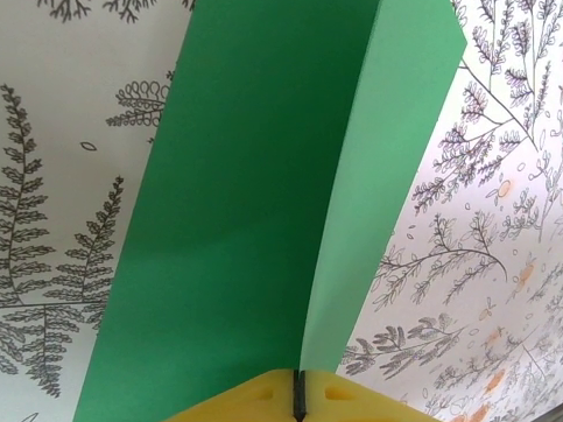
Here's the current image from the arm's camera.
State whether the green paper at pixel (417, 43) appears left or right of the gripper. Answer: right
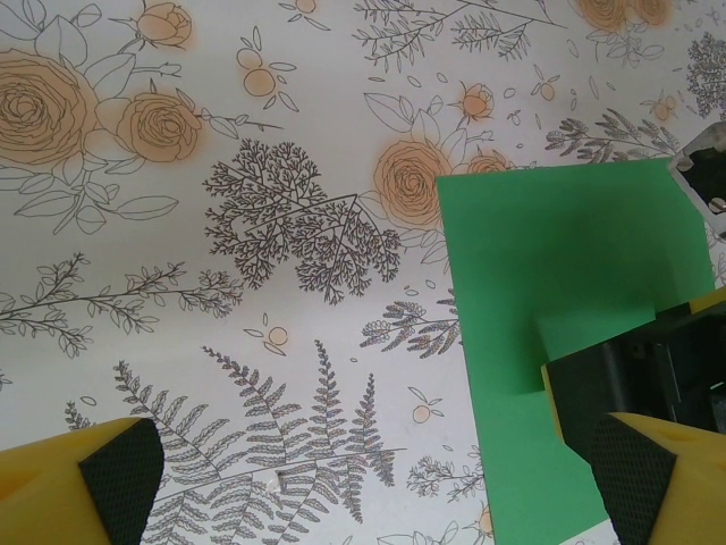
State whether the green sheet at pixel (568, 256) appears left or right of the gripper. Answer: right
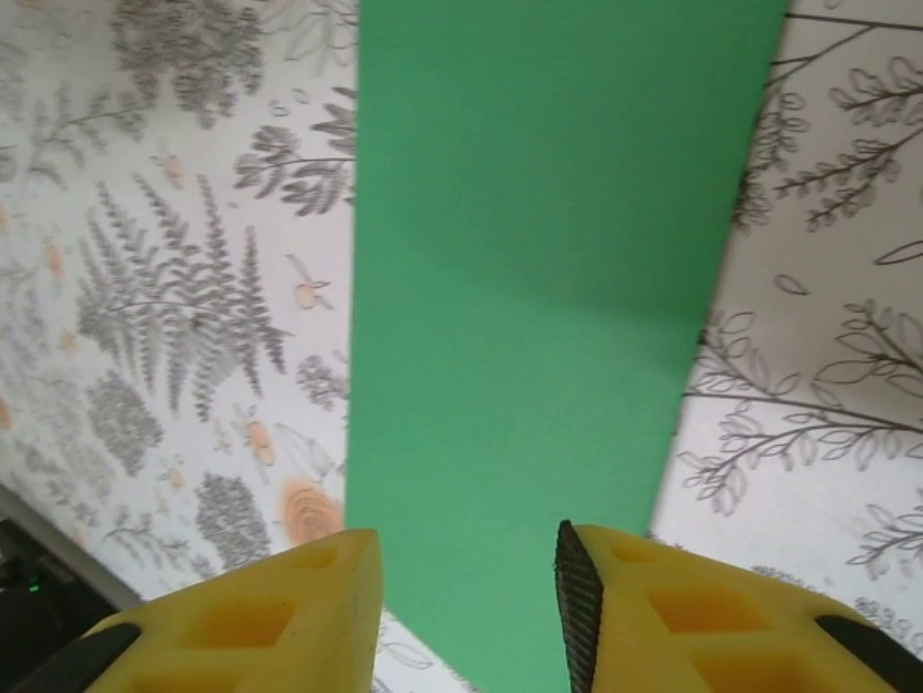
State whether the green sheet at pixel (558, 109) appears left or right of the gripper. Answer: right
